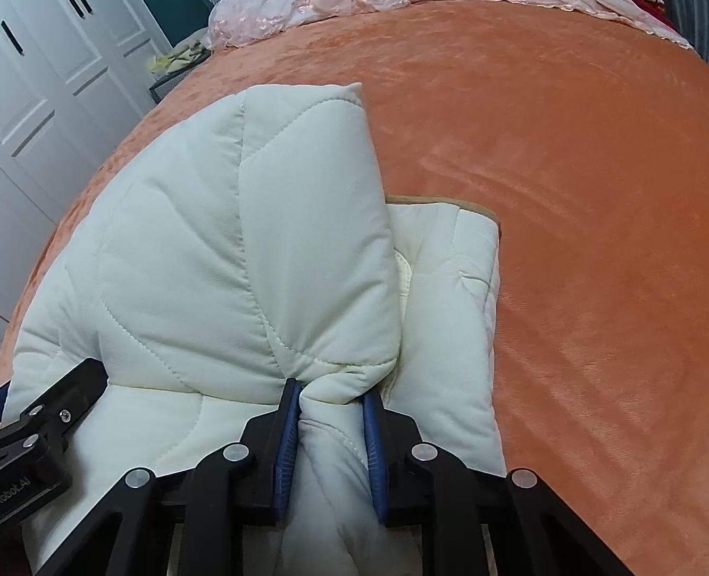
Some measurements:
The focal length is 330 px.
Prompt: Camera distance of the spot at (418, 334)? (in inches)
Response: 4.2 inches

Prompt: Camera distance of the spot at (305, 40)? (in inches)
Response: 23.7 inches

Prompt: Camera distance of the spot at (275, 558)? (in inches)
Response: 2.5 inches

